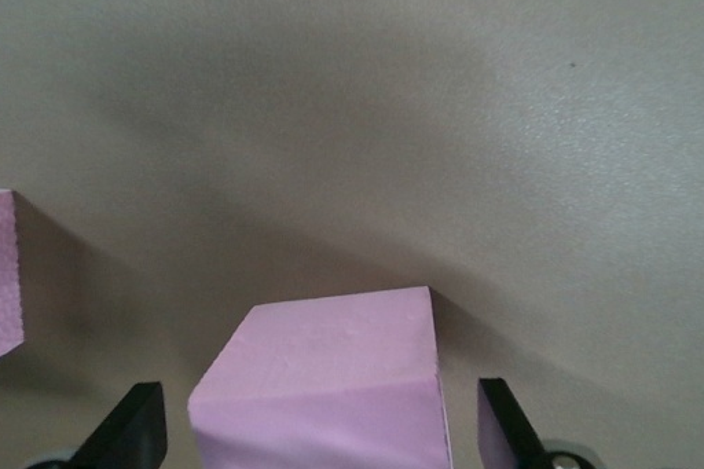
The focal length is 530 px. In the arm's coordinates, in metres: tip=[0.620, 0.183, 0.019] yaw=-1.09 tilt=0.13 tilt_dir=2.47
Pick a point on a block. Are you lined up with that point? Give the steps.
Block: at (327, 405)
Where the gripper would land: (323, 387)
Gap right in the picture: about 0.009 m
Gap up in the picture: about 0.019 m (measured in the arm's xy plane; from this camera angle, the point appears below the landing spot)
Picture right, in the arm's axes = (cos(yaw), sin(yaw)) = (cos(-1.09), sin(-1.09)) = (0.462, -0.887)
Picture up, in the arm's axes = (-sin(yaw), cos(yaw)) = (0.887, 0.462)
Move = gap right * picture right + gap up * picture up = 0.009 * (0.462, -0.887) + 0.019 * (0.887, 0.462) = (0.021, 0.001) m
Target = tip + move = (0.620, 0.183) + (0.021, 0.001) = (0.641, 0.184) m
Distance to move = sqrt(0.021^2 + 0.001^2) = 0.021 m
Lined up (within 0.02 m)? 0.021 >= 0.02, so no
